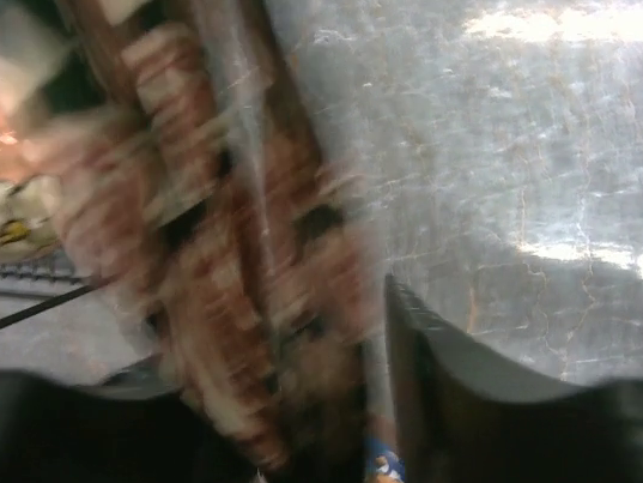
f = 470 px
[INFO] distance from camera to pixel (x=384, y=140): 0.272 meters
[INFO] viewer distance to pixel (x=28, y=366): 0.359 meters
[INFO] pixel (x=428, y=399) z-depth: 0.072 meters
